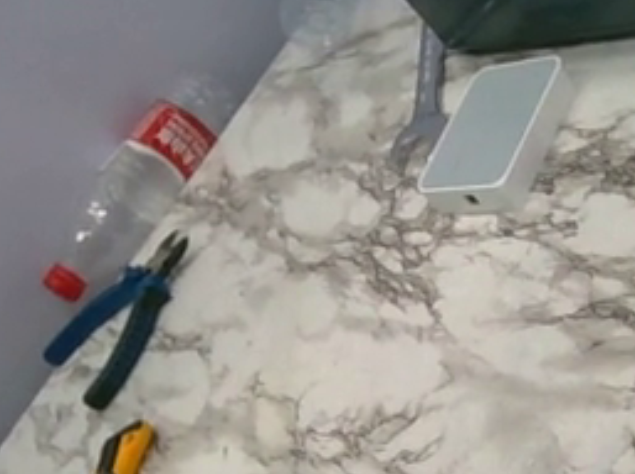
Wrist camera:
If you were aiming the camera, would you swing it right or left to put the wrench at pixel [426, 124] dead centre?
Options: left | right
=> right
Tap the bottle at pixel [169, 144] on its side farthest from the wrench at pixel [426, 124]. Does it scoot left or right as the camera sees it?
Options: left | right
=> right
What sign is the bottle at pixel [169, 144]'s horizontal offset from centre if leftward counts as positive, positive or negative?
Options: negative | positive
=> positive
